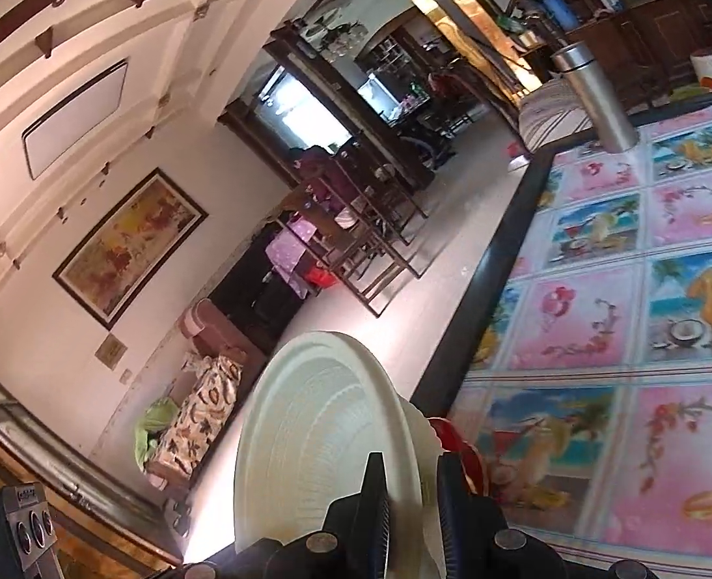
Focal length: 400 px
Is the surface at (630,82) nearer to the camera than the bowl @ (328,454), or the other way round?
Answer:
The bowl @ (328,454)
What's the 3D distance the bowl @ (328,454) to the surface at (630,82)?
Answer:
228.0 cm
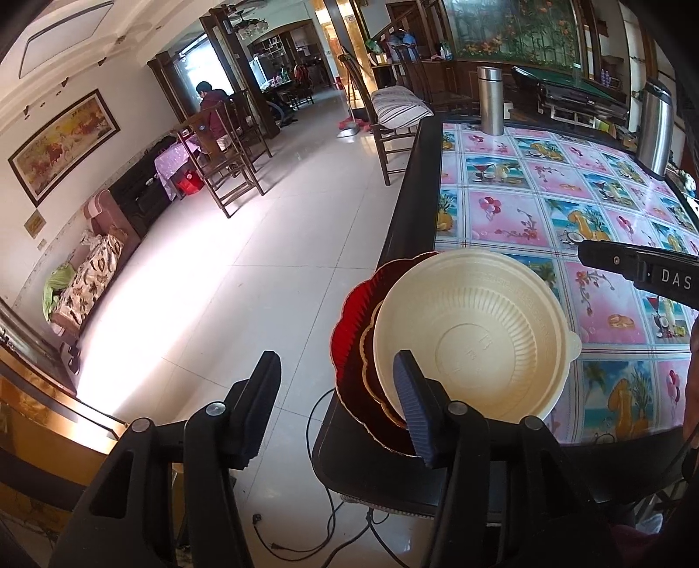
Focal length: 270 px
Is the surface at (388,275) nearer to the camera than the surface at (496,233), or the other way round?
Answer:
The surface at (388,275)
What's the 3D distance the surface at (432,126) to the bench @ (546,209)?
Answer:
44.1 cm
